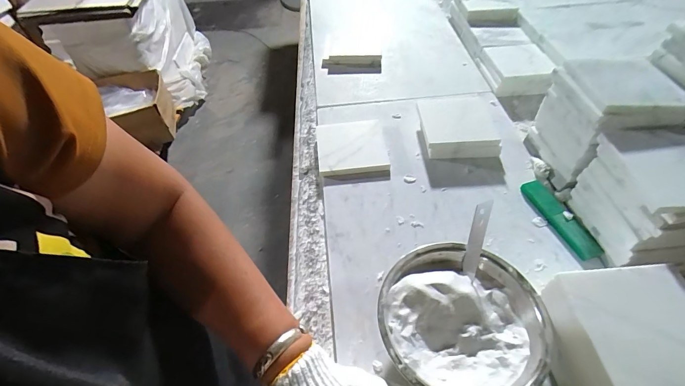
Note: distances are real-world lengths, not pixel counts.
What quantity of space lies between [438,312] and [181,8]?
2.111 m

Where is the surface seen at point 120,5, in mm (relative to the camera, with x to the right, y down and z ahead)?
(-858, -723, 1328)

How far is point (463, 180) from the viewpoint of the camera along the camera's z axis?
0.471m

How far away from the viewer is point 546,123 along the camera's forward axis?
458 mm

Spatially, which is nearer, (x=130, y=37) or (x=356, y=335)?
(x=356, y=335)

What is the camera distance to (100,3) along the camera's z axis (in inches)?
53.31

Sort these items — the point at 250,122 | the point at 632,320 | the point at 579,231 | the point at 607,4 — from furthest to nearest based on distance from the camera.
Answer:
the point at 250,122 > the point at 607,4 > the point at 579,231 > the point at 632,320

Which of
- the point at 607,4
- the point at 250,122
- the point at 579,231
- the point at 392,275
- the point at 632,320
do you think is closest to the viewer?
the point at 632,320

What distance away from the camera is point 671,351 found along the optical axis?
9.91 inches

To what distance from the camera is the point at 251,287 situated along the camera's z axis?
12.30 inches

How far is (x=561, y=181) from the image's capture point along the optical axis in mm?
438

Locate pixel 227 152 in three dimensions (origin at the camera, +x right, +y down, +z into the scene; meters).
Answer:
(-0.568, -0.199, 1.699)

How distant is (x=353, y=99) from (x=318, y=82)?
10.8 centimetres

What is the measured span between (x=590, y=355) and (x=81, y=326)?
347 millimetres

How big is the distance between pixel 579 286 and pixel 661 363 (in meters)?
0.067

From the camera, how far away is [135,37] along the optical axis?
4.739 ft

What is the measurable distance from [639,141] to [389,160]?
278mm

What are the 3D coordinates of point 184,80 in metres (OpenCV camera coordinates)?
(-0.808, -0.573, 1.753)

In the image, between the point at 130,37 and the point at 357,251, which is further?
the point at 130,37

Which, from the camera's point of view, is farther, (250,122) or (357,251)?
(250,122)

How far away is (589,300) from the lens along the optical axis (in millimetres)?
279

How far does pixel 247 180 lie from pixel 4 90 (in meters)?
1.418

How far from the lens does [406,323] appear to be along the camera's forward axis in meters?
0.324
